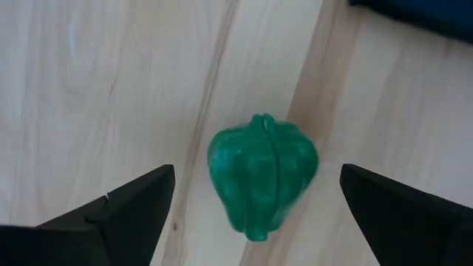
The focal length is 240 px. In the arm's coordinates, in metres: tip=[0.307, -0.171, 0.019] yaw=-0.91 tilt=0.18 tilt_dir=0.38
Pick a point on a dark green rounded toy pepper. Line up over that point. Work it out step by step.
Dark green rounded toy pepper: pixel (263, 175)
Where the gripper would land: (260, 176)
Offset right in the picture ≈ 0.001 m
Offset up in the picture ≈ 0.000 m
Picture right, in the arm's axes = (cos(yaw), sin(yaw)) = (cos(-0.91), sin(-0.91)) = (0.614, -0.790)
Picture up, in the arm's axes = (-sin(yaw), cos(yaw)) = (0.790, 0.614)
Move = offset right * picture right + offset up * picture up = 0.001 * (0.614, -0.790) + 0.000 * (0.790, 0.614) = (0.001, -0.001) m
New position = tip + move = (0.307, -0.171) + (0.001, -0.001) = (0.308, -0.172) m
Distance to move = sqrt(0.001^2 + (-0.001)^2) = 0.001 m
Lined up to begin with (within 0.02 m)? 0.001 < 0.02, so yes
